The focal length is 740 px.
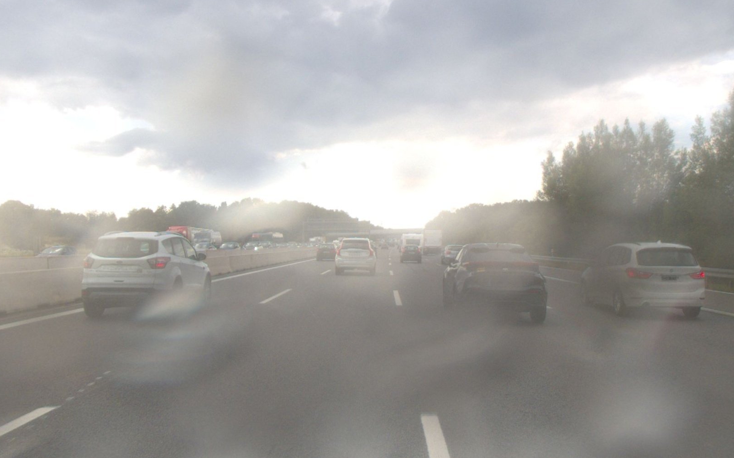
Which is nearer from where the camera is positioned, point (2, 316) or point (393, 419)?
point (393, 419)

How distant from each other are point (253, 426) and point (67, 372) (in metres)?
3.67

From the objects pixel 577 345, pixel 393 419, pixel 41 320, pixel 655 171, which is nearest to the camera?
pixel 393 419

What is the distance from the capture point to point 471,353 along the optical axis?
34.4ft

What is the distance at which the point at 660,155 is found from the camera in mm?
50208

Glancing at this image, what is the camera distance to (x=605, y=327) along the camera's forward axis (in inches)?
549

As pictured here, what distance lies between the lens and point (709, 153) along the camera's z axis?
3441cm

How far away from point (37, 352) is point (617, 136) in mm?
51551

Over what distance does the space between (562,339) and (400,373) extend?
14.4 feet

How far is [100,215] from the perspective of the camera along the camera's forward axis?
41.4 ft

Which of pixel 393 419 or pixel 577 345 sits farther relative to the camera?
pixel 577 345

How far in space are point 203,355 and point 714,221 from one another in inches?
1225

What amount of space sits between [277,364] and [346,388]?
1.75 meters

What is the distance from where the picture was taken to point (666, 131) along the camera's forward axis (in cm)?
5041

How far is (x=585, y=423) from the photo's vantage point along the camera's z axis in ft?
21.2

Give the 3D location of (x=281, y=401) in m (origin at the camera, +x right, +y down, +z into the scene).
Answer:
(-0.84, 1.63, 7.30)

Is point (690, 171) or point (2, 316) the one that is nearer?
point (2, 316)

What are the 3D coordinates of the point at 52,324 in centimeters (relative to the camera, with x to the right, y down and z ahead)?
(-535, 156, 1260)

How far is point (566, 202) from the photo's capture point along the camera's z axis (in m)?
61.1

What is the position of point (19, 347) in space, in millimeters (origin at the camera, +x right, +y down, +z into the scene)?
(-5099, 1659, 10869)

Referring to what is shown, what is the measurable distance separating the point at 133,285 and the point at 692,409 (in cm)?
918

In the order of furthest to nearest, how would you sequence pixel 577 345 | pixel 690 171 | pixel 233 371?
pixel 690 171, pixel 577 345, pixel 233 371

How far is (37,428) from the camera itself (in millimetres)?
6179
